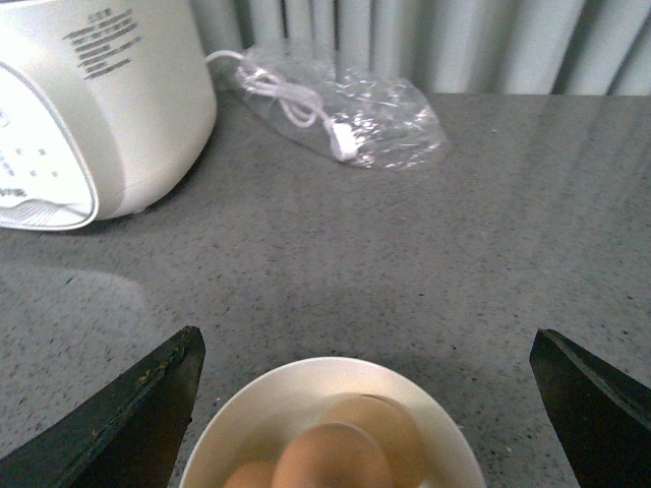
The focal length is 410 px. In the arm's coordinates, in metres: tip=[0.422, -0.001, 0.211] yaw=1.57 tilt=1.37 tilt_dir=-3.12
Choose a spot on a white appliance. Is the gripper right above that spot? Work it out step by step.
White appliance: pixel (109, 106)
Spot straight below the gripper: (359, 431)
Gap right in the picture ≈ -0.152 m
Gap up in the picture ≈ 0.195 m
Picture right, in the arm's axes = (cos(yaw), sin(yaw)) = (cos(1.57), sin(1.57)) = (0.001, 1.000)
Picture up, in the arm's axes = (-sin(yaw), cos(yaw)) = (-1.000, 0.001)
Move = gap right × picture right + gap up × picture up = -0.152 × (0.001, 1.000) + 0.195 × (-1.000, 0.001) = (-0.195, -0.152) m
Goal = tip + move = (0.422, -0.001) + (-0.195, -0.152) = (0.227, -0.153) m
Distance to move = √((-0.195)² + (-0.152)²) = 0.247 m
Lined up (within 0.02 m)? 0.247 ≥ 0.02, so no
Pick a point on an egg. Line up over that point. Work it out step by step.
Egg: pixel (333, 454)
Spot straight below the gripper: (359, 431)
Gap right in the picture ≈ -0.009 m
Gap up in the picture ≈ -0.007 m
Picture right, in the arm's axes = (cos(yaw), sin(yaw)) = (cos(1.57), sin(1.57)) = (0.001, 1.000)
Picture up, in the arm's axes = (-sin(yaw), cos(yaw)) = (-1.000, 0.001)
Move = gap right × picture right + gap up × picture up = -0.009 × (0.001, 1.000) + (-0.007) × (-1.000, 0.001) = (0.007, -0.009) m
Goal = tip + move = (0.422, -0.001) + (0.007, -0.009) = (0.429, -0.010) m
Distance to move = √(0.007² + (-0.009)²) = 0.011 m
Lined up before moving (within 0.02 m)? 0.011 < 0.02, so yes
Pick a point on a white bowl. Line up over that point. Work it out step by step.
White bowl: pixel (281, 404)
Spot straight below the gripper: (359, 431)
Gap right in the picture ≈ -0.036 m
Gap up in the picture ≈ 0.033 m
Picture right, in the arm's axes = (cos(yaw), sin(yaw)) = (cos(1.57), sin(1.57)) = (0.001, 1.000)
Picture up, in the arm's axes = (-sin(yaw), cos(yaw)) = (-1.000, 0.001)
Move = gap right × picture right + gap up × picture up = -0.036 × (0.001, 1.000) + 0.033 × (-1.000, 0.001) = (-0.033, -0.036) m
Goal = tip + move = (0.422, -0.001) + (-0.033, -0.036) = (0.389, -0.037) m
Distance to move = √((-0.033)² + (-0.036)²) = 0.049 m
Lined up before moving (within 0.02 m)? 0.049 ≥ 0.02, so no
